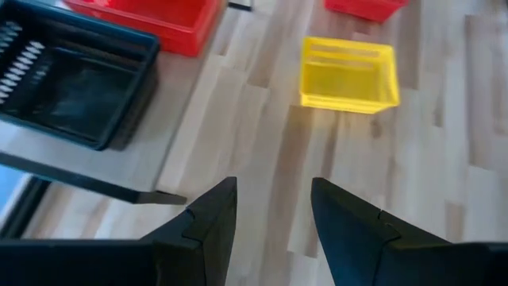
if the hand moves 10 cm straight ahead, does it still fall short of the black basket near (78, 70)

yes

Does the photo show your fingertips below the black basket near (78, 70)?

yes

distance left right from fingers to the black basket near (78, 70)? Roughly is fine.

left: 20 cm

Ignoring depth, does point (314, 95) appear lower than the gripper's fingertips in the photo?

no

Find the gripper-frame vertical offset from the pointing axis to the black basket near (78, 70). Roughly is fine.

up: 4 cm

